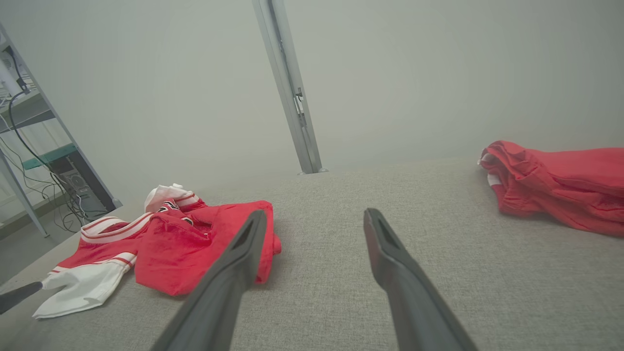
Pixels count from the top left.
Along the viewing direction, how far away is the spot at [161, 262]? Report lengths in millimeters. 270 millimeters
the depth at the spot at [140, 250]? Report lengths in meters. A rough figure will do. 0.27 meters
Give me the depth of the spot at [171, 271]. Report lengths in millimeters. 264 millimeters
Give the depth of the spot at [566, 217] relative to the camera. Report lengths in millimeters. 215 millimeters
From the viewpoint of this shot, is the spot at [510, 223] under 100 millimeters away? no
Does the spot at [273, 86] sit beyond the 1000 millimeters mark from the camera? no
